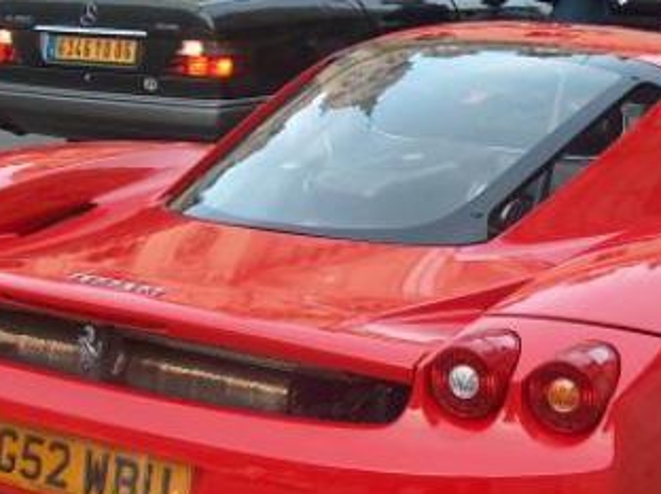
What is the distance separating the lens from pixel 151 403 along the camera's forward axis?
2.85 m

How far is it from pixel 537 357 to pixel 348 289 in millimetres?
510

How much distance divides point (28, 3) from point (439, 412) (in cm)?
632

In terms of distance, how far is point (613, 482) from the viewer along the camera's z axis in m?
2.56

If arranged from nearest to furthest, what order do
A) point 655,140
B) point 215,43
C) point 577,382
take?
point 577,382 < point 655,140 < point 215,43

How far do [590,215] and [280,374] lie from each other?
937 mm

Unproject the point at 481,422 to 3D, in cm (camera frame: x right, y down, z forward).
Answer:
(26, 30, 263)

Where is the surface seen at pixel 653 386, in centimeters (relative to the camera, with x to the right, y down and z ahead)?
(56, 24, 267)

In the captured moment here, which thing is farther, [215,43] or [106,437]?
[215,43]

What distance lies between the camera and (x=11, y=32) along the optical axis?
8.54 m

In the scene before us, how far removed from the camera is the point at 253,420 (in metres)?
2.76

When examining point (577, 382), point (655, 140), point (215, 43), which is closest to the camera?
point (577, 382)

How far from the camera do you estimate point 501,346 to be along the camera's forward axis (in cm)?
267

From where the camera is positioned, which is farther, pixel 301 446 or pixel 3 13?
pixel 3 13

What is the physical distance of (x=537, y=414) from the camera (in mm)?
2613

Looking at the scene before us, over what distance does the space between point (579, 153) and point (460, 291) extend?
73 centimetres

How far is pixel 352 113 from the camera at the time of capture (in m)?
3.94

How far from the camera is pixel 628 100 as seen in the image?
12.3ft

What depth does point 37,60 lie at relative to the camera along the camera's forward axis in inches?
333

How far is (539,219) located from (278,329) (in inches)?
32.5

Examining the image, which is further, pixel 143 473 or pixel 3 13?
pixel 3 13

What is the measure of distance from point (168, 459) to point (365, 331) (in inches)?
16.5

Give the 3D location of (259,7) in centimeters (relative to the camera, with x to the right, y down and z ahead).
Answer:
(-37, -127, 824)
